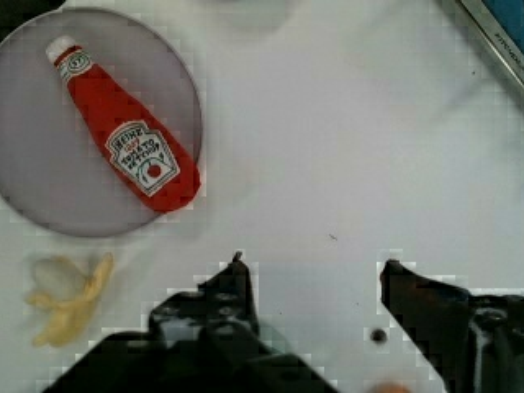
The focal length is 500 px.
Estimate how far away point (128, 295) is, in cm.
54.0
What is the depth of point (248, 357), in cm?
9.6
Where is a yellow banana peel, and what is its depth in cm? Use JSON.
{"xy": [66, 298], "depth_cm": 52.9}
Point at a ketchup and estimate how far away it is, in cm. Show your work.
Location: (126, 140)
Opposite edges: (48, 47), (187, 202)
Size in pixels = sqrt((187 - 48)^2 + (202 - 47)^2) = 208 px
Physical size: about 20.4 cm
Distance from the camera = focal length * physical size / size in pixels = 500 * 20.4 / 208 = 49.0 cm
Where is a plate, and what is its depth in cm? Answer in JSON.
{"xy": [20, 164], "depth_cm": 50.8}
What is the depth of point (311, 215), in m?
0.54
